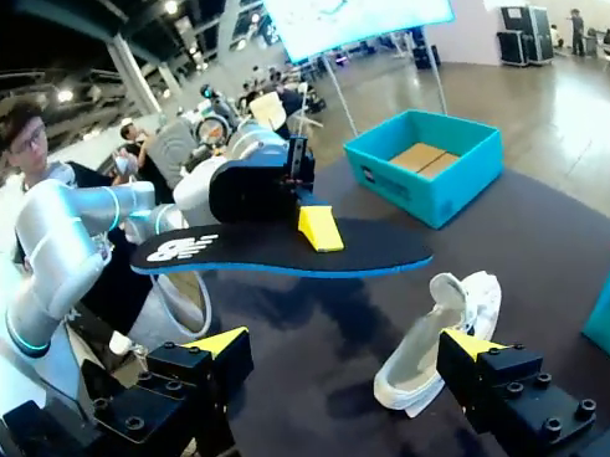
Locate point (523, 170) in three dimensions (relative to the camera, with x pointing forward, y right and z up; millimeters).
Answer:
(1528, 1732, 500)

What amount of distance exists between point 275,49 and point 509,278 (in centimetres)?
758.2

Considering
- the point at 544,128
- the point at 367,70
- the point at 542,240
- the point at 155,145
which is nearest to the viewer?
the point at 542,240

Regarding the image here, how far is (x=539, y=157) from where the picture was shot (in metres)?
1.52

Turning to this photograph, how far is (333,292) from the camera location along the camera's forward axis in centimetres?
57.5

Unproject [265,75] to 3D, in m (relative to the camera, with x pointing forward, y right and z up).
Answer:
(6.174, -1.214, 4.124)

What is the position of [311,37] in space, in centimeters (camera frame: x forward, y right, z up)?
(129.7, -1.2, 116.8)

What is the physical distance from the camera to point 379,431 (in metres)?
0.32

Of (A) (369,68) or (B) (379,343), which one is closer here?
(B) (379,343)

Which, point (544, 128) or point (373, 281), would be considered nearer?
point (373, 281)

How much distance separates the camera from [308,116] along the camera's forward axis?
456.3 centimetres

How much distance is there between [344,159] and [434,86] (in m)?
4.03

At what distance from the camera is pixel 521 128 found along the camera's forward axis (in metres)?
1.90

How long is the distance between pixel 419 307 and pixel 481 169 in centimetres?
38.2

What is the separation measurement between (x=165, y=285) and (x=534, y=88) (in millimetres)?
4869

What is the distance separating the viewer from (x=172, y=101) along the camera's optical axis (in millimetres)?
5920

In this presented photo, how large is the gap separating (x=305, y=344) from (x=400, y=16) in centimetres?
161.1

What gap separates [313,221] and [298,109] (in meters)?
3.98

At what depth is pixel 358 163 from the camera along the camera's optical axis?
2.449 ft

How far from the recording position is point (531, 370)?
5.1 centimetres

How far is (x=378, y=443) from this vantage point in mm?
301

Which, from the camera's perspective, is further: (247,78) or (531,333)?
(247,78)

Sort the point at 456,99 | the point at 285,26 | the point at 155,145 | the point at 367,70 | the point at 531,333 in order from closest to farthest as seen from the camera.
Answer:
the point at 531,333 < the point at 285,26 < the point at 155,145 < the point at 456,99 < the point at 367,70
